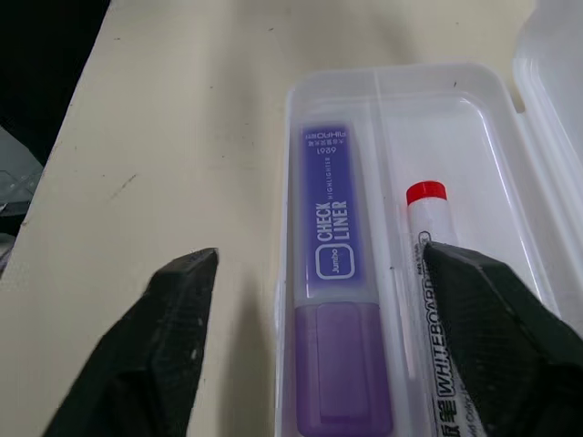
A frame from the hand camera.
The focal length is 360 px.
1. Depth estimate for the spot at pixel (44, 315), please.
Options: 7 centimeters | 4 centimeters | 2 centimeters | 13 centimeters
13 centimeters
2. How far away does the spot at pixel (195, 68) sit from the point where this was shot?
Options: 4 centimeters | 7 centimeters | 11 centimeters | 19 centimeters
19 centimeters
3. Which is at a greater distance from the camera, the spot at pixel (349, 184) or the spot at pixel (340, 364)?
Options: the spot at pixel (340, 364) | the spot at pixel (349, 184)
the spot at pixel (349, 184)
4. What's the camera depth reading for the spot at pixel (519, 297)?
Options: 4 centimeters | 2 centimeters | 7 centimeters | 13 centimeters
7 centimeters
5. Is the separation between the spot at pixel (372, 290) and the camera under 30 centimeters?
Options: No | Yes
Yes
